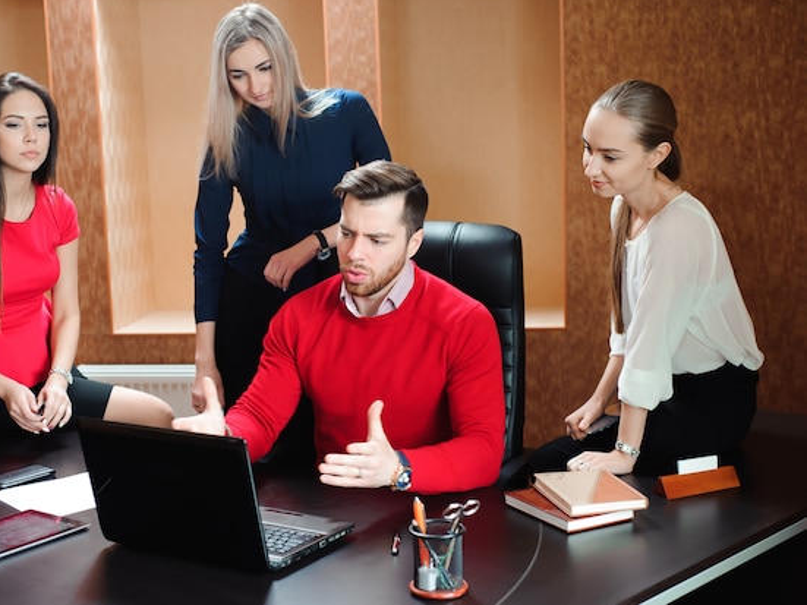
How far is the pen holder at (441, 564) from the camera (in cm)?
155.7
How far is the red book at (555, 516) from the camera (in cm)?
180.4
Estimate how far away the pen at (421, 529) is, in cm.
158.9
